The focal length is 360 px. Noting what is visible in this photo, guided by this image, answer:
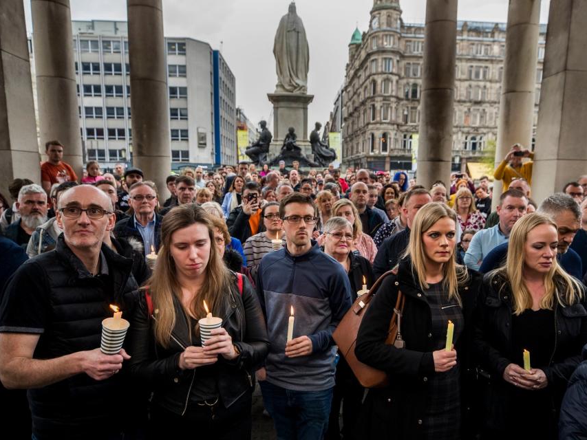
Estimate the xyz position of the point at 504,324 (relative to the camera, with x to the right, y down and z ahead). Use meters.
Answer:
(1.46, 0.72, 2.45)

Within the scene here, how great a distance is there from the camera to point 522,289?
2.51m

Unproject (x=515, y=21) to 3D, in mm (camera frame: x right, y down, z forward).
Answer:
(6232, -5563, 9937)

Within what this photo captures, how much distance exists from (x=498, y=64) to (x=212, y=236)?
83.5 m

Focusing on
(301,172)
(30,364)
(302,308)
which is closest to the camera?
(30,364)

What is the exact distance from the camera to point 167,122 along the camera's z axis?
33.4 feet

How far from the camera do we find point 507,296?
2.50 meters

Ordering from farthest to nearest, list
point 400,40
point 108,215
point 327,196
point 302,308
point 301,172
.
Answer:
point 400,40 → point 301,172 → point 327,196 → point 302,308 → point 108,215

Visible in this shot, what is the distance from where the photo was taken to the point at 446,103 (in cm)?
1026

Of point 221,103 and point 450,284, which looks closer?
point 450,284

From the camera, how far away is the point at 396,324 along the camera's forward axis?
234 centimetres

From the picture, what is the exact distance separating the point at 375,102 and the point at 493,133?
23596mm

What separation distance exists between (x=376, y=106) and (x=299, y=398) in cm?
7482

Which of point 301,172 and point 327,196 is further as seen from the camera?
point 301,172

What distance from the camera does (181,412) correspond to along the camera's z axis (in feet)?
6.75

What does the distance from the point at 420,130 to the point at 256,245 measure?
27.9 ft

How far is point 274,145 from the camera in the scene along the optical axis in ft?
72.8

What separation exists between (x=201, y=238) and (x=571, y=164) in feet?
26.1

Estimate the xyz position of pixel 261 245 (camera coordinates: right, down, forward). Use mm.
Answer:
(-376, 301, 4361)

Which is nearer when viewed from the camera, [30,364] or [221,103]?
[30,364]

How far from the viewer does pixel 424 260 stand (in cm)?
244

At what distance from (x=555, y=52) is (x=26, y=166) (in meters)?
10.1

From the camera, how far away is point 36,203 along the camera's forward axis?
4.36 metres
